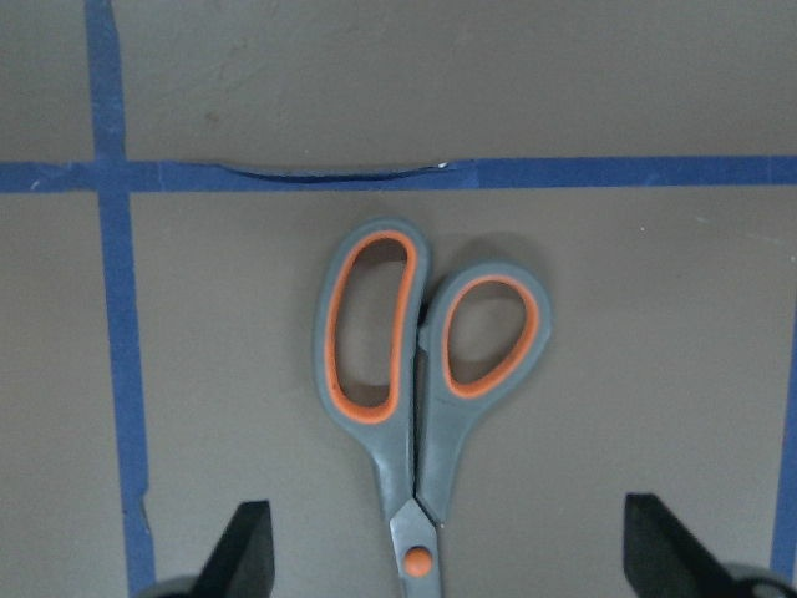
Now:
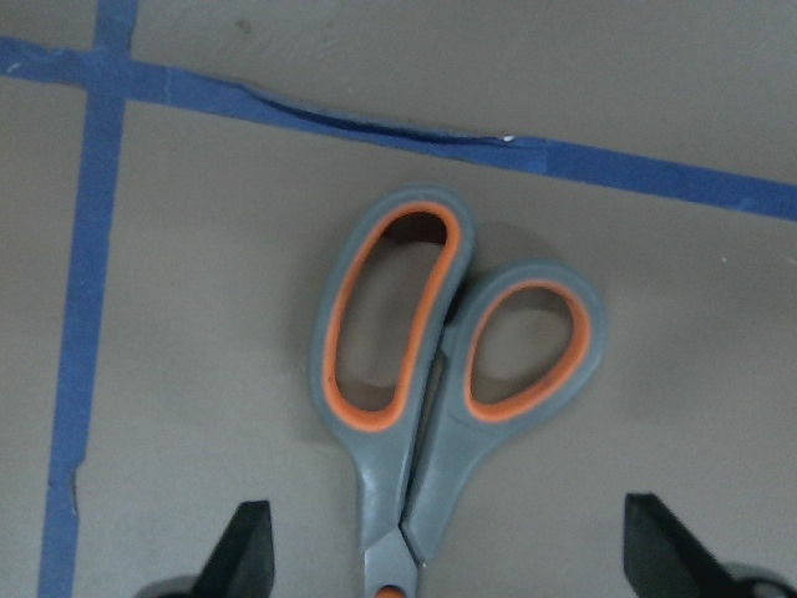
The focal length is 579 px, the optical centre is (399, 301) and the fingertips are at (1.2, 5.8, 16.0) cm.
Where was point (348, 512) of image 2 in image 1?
[369, 492]
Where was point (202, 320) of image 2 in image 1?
[222, 358]
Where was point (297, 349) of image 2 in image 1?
[303, 367]
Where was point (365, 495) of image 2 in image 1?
[380, 475]
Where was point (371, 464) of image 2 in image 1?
[380, 449]
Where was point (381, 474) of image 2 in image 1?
[390, 456]
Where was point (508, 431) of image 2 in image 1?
[488, 402]
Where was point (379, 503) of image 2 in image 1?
[393, 480]
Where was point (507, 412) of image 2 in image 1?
[484, 387]
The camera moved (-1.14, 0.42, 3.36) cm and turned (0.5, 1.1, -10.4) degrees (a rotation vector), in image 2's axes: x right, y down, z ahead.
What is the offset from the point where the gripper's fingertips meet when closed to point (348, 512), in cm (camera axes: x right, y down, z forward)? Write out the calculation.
In image 1: (369, 492)
Lens distortion: small
With the camera's turn undone = (369, 492) rotated by (-0.5, -1.1, 10.4) degrees = (323, 488)
Parallax in x = 323 − 348 = -25 px
Pixels from centre = 323 − 399 = -76 px
Depth = (focal length × move right − pixels from centre × move ahead) ÷ parallax = (579 × (-1.14) − (-76) × 3.36) ÷ (-25) = (-660.06 − (-255.36)) ÷ (-25) = -404.7 ÷ (-25) = 16.2 cm
Right of the camera = (x − centre x) × depth ÷ focal length = (348 − 399) × 16.2 ÷ 579 = -1.4 cm
Down from the camera = (y − centre y) × depth ÷ focal length = (512 − 301) × 16.2 ÷ 579 = 5.9 cm
From the fingertips = (right, down, depth) − fingertips = (-1.4, 5.9, 16.2) − (1.2, 5.8, 16.0) = (-2.6, 0.1, 0.2) cm
Between the fingers? maybe
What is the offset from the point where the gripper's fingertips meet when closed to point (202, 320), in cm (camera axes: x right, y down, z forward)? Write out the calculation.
In image 1: (222, 358)
Lens distortion: small
With the camera's turn undone = (222, 358) rotated by (-0.5, -1.1, 10.4) degrees = (202, 329)
Parallax in y = 329 − 320 = 9 px, too small to triangulate
Depth ≈ 16.1 cm
Right of the camera = (x − centre x) × depth ÷ focal length = (202 − 399) × 16.1 ÷ 579 = -5.5 cm
Down from the camera = (y − centre y) × depth ÷ focal length = (320 − 301) × 16.1 ÷ 579 = 0.5 cm
From the fingertips = (right, down, depth) − fingertips = (-5.5, 0.5, 16.1) − (1.2, 5.8, 16.0) = (-6.7, -5.3, 0.1) cm
Between the fingers? no
